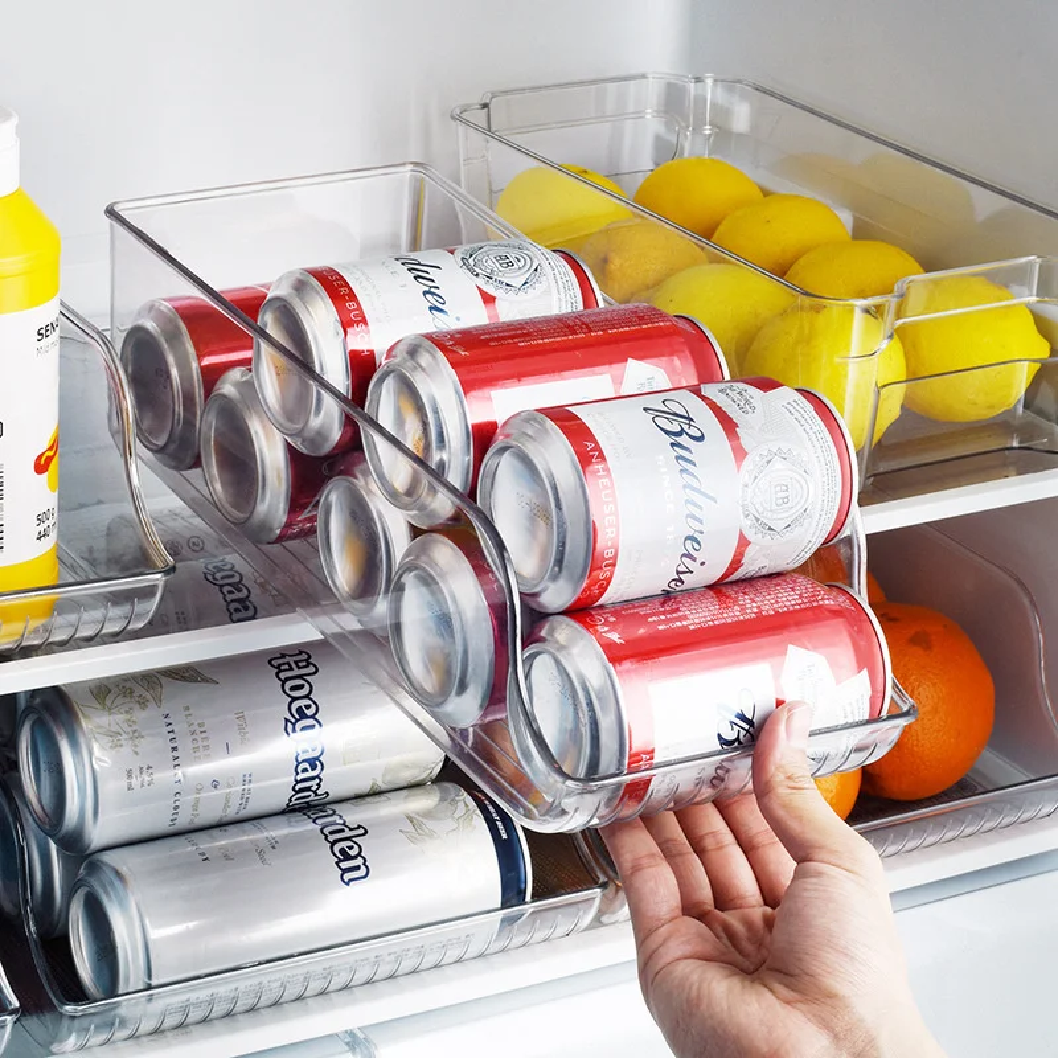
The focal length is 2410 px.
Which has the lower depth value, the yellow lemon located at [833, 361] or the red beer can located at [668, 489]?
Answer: The red beer can.
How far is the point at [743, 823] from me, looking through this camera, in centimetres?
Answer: About 89.4 centimetres.
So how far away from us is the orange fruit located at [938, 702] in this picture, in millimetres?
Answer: 997 millimetres, roughly.
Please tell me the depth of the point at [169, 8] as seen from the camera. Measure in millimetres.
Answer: Around 1027 millimetres.
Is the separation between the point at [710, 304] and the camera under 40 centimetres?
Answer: no
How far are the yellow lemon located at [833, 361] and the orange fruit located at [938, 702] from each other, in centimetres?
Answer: 18.4 centimetres
